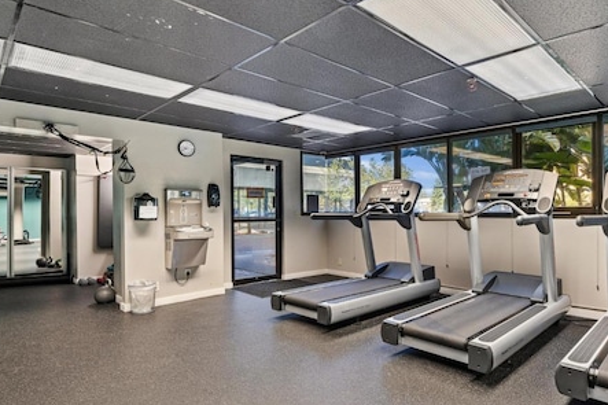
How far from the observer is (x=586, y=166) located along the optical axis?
15.0ft

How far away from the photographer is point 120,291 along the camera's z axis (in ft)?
18.6

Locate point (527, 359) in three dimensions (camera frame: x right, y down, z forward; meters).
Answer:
(2.03, 1.42, 3.22)

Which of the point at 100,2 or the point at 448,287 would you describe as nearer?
the point at 100,2

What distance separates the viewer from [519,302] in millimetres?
3988

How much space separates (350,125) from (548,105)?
2592mm

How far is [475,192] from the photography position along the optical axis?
14.7 ft

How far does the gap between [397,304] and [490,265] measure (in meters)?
1.64

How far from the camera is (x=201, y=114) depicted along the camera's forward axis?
526 centimetres

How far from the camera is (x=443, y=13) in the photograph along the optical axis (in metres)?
2.48

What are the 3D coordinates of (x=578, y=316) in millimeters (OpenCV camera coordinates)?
(3441, 1428, 4400)

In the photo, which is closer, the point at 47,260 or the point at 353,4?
the point at 353,4

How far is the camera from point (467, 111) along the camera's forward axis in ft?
15.6

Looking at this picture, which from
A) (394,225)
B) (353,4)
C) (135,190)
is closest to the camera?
(353,4)

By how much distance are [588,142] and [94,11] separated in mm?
5306

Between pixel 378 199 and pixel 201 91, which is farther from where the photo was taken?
pixel 378 199

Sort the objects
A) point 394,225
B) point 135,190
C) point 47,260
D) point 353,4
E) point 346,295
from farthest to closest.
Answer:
1. point 47,260
2. point 394,225
3. point 135,190
4. point 346,295
5. point 353,4

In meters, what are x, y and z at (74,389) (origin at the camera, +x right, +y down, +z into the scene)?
(-1.68, 1.40, 3.08)

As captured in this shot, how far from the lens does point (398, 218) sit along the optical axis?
5.16 meters

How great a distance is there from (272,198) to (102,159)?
11.0 feet

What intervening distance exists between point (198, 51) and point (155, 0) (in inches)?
28.6

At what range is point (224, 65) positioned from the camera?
3.50m

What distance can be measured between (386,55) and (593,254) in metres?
3.67
